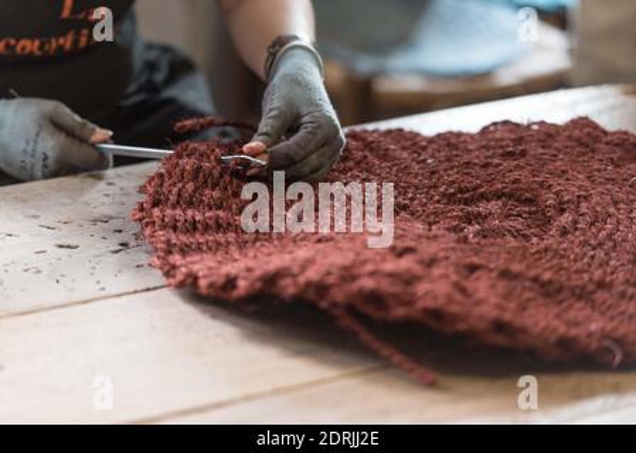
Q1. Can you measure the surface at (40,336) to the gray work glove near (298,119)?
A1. approx. 0.381 metres

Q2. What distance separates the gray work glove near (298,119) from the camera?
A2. approx. 1.429 metres

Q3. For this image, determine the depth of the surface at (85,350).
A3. approx. 1.161 metres

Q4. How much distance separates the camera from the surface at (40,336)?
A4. approx. 1.182 metres

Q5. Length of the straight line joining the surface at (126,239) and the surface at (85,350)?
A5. approx. 0.197 metres

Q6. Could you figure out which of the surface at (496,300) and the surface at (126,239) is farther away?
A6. the surface at (126,239)

